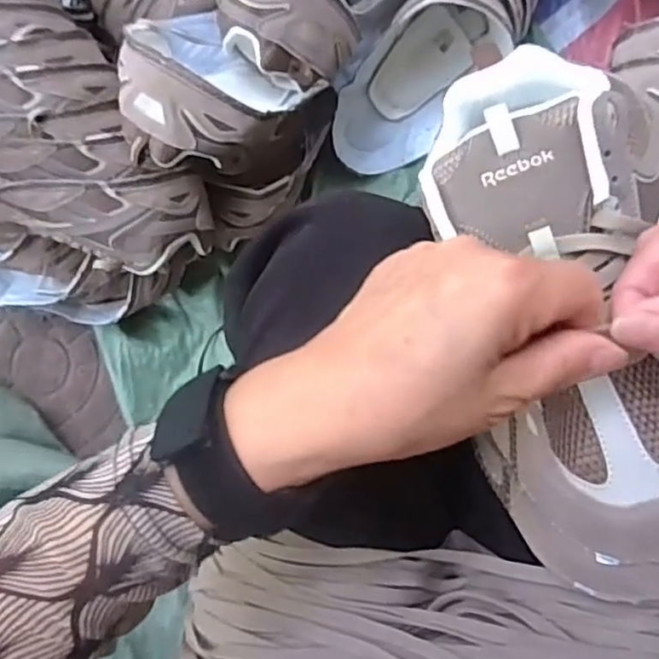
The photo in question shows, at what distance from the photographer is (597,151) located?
0.901ft

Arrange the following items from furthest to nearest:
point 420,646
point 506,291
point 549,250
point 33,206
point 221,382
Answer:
point 33,206
point 420,646
point 549,250
point 221,382
point 506,291

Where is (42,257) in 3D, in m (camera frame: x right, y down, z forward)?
(-0.323, -0.082, 0.738)

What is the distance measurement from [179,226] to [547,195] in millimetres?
443

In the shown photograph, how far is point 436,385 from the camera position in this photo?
0.206 metres

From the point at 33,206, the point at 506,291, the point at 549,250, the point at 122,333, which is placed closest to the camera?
the point at 506,291

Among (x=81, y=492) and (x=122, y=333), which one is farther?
(x=122, y=333)

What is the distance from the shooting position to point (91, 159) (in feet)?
2.019

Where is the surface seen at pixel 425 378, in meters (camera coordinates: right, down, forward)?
(0.032, 0.016, 0.206)

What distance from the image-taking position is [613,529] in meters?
0.277

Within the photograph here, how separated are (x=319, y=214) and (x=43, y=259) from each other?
509 mm

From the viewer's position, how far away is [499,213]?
0.961 ft

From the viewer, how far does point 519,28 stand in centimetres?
71.5

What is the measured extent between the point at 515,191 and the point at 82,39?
554mm

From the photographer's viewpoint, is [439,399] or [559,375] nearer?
[439,399]

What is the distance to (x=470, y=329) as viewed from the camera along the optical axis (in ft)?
0.672

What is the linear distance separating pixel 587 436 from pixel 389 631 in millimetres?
143

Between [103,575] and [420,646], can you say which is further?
[420,646]

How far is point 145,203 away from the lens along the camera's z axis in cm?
62.0

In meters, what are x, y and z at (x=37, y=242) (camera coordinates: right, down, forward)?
(-0.324, -0.098, 0.726)

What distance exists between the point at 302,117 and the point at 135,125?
0.199 metres

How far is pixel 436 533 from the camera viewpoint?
39.3cm

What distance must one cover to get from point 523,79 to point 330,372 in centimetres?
21.6
